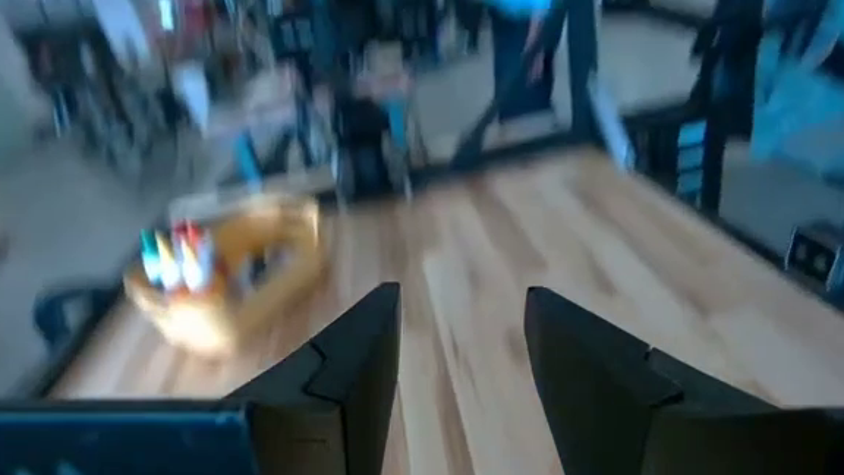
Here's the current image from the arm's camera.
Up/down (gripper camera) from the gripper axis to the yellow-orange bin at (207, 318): Down
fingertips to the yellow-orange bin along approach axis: 12in
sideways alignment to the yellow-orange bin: Left: 9in
